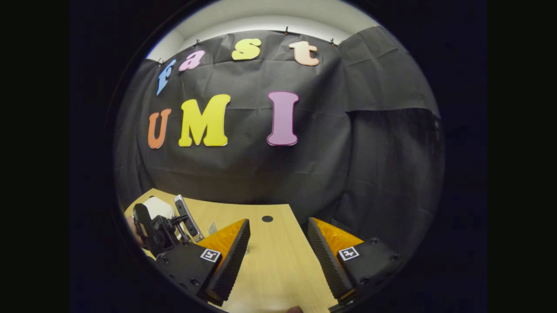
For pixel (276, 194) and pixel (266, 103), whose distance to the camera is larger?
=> That's pixel (276, 194).
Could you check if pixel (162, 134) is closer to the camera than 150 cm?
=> Yep.
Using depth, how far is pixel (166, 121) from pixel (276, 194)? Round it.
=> I get 85 cm.
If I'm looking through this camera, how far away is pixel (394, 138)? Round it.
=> That's 51 cm.
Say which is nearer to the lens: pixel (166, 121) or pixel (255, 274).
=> Pixel (255, 274) is closer.
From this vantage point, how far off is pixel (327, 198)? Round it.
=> It's about 86 cm away.
